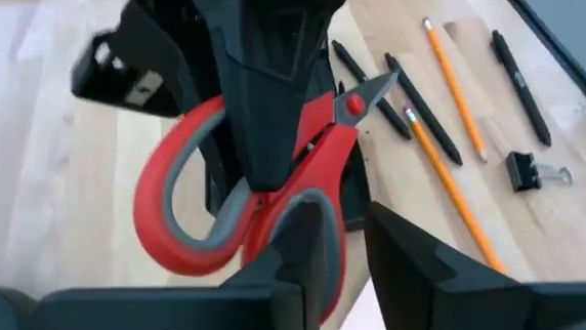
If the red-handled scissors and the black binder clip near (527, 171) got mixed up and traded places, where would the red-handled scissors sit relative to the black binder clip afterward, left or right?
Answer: right
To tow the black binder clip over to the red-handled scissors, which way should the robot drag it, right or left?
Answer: left
